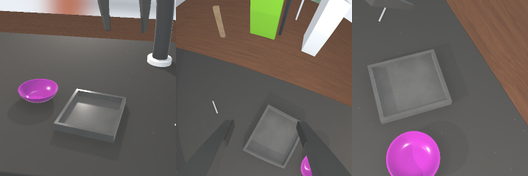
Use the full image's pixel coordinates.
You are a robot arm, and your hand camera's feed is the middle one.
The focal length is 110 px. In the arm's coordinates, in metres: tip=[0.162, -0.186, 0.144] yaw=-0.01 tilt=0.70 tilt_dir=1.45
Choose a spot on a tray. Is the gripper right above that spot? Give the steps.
Tray: at (274, 137)
Where the gripper would land if it went straight down: (259, 125)
Error right in the picture ≈ 0.049 m
Error up in the picture ≈ -0.041 m
Picture right, in the arm's axes = (cos(yaw), sin(yaw)) = (cos(-0.01), sin(-0.01)) = (1.000, -0.010)
Picture up, in the arm's axes = (-sin(yaw), cos(yaw)) = (0.010, 1.000)
Move = error right * picture right + error up * picture up = 0.049 * (1.000, -0.010) + (-0.041) * (0.010, 1.000) = (0.049, -0.041) m
Goal = tip + move = (0.162, -0.186) + (0.049, -0.041) = (0.211, -0.227) m
Distance to move = sqrt(0.049^2 + (-0.041)^2) = 0.064 m
Lined up (within 0.02 m)? 0.064 >= 0.02, so no
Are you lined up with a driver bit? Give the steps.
Driver bit: at (215, 107)
Where the gripper would land if it went straight down: (259, 125)
Error right in the picture ≈ -0.153 m
Error up in the picture ≈ 0.048 m
Picture right, in the arm's axes = (cos(yaw), sin(yaw)) = (cos(-0.01), sin(-0.01)) = (1.000, -0.010)
Picture up, in the arm's axes = (-sin(yaw), cos(yaw)) = (0.010, 1.000)
Move = error right * picture right + error up * picture up = -0.153 * (1.000, -0.010) + 0.048 * (0.010, 1.000) = (-0.153, 0.050) m
Goal = tip + move = (0.162, -0.186) + (-0.153, 0.050) = (0.009, -0.136) m
Distance to move = sqrt((-0.153)^2 + 0.050^2) = 0.161 m
Lined up (within 0.02 m)? 0.161 >= 0.02, so no
